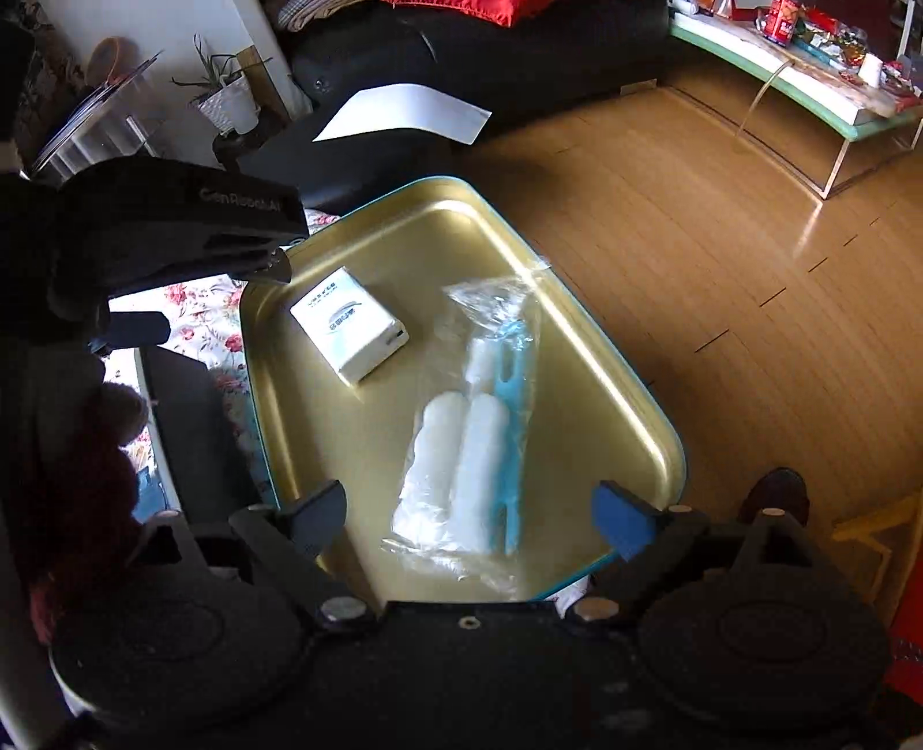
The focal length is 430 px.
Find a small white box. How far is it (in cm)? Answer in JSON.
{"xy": [353, 332], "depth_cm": 25.6}
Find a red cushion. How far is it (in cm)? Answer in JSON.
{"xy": [501, 11], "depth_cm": 61.3}
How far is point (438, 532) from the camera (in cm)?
20.4
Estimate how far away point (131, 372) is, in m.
0.293
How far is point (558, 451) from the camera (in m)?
0.225
